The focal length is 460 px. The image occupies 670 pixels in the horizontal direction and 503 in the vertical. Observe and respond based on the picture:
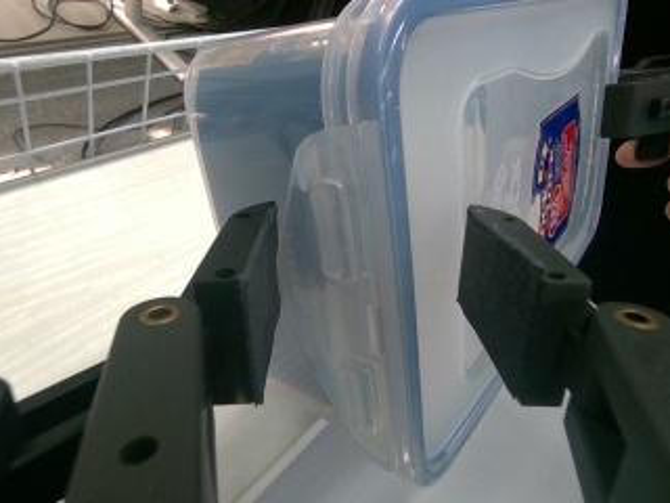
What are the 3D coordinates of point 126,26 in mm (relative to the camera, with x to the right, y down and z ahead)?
(-775, -839, 1692)

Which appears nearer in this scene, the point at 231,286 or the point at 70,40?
the point at 231,286

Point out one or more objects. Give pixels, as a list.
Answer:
- side latch (338,283)
- blue-rimmed lid (484,116)

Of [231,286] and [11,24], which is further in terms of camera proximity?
[11,24]

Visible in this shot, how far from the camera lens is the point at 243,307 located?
79 mm

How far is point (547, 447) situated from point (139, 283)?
0.416 metres

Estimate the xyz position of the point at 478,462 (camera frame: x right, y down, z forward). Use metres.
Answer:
(0.129, 0.189, 0.405)

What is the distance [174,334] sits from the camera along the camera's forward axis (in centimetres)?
7.1

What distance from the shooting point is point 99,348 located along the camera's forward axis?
0.349m

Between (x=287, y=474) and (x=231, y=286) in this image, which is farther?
(x=287, y=474)

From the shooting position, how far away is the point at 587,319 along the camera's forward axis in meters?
0.078

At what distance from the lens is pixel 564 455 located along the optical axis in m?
0.443

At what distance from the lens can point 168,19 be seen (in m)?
1.826

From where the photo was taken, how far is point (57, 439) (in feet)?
0.211

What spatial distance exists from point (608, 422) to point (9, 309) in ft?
1.320

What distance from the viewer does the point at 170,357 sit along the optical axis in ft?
0.215

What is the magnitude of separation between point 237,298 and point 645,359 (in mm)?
63

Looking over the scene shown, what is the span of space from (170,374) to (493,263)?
0.220ft
